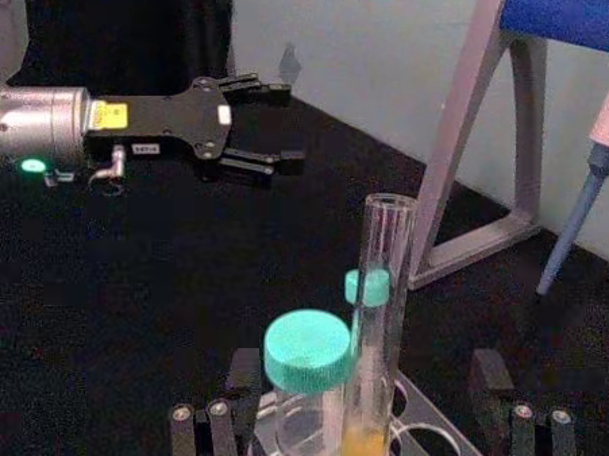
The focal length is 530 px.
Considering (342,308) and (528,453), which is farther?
(342,308)

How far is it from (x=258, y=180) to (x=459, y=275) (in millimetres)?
195

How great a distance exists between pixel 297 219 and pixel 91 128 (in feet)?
0.731

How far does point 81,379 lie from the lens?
358 mm

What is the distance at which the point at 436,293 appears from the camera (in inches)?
16.91

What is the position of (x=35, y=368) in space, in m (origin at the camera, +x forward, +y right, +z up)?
(0.367, -0.176, -0.093)

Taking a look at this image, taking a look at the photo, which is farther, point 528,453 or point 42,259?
point 42,259

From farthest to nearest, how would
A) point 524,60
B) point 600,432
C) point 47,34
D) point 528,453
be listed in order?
point 47,34 > point 524,60 > point 600,432 > point 528,453

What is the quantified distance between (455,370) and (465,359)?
0.013m

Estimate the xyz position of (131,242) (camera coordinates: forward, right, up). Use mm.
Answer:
(499, -157, -12)

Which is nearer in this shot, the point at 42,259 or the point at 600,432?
the point at 600,432

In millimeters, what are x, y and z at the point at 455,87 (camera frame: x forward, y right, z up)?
(373, 109, 102)

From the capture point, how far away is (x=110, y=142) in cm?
37.1

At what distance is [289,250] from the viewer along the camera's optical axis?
1.588 ft

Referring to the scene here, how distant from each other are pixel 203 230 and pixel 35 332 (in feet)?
0.554

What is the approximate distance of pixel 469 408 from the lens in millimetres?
335

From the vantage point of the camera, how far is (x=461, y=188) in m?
0.584

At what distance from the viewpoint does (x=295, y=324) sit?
221 mm

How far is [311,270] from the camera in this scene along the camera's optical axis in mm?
457

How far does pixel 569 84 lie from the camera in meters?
0.449

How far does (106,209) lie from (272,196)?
16.8 cm

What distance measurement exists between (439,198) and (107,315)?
265mm

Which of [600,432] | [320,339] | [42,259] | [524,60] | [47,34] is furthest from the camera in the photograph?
[47,34]
